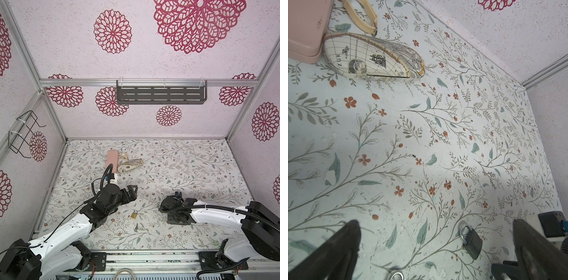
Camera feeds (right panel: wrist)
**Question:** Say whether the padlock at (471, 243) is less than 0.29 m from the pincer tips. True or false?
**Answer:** True.

